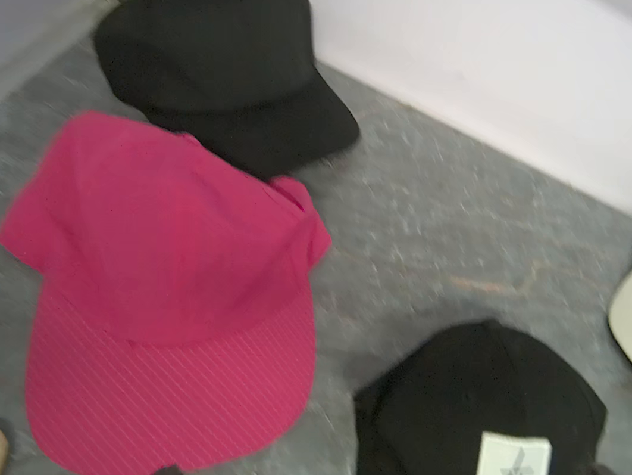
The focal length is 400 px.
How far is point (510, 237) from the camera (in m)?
0.42
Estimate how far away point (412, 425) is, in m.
0.27
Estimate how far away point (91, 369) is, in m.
0.25
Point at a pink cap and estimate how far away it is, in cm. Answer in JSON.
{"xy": [174, 252], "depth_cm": 26.3}
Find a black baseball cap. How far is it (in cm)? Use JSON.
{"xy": [206, 53], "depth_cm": 34.0}
